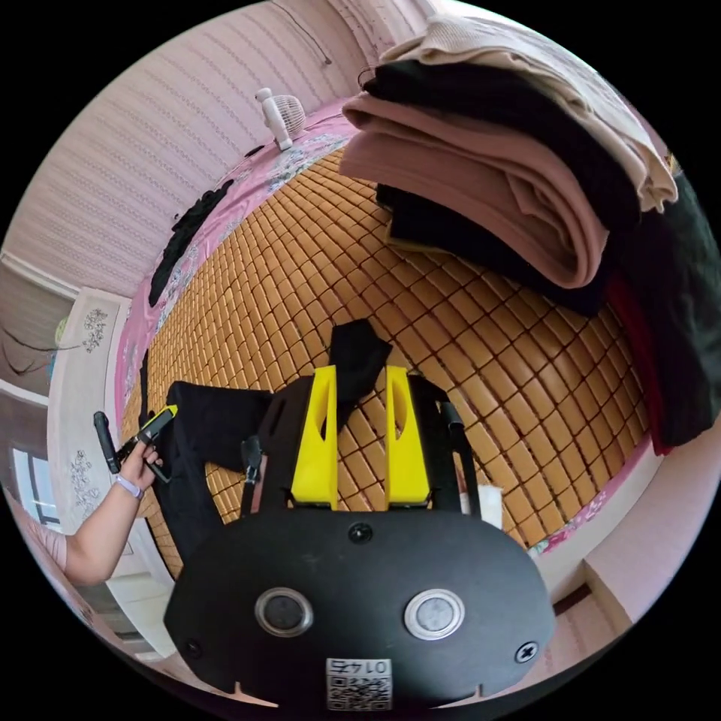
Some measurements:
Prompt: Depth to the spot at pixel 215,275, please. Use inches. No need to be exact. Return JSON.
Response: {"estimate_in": 19}

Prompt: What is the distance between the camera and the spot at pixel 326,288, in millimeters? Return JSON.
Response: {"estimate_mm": 300}

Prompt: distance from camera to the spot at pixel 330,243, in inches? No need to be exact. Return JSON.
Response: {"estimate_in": 13}

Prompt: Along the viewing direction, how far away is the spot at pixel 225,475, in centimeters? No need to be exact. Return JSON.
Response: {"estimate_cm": 33}

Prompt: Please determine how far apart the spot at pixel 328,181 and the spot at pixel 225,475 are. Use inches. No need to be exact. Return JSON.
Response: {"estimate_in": 26}

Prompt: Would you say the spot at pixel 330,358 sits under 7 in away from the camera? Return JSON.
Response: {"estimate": false}

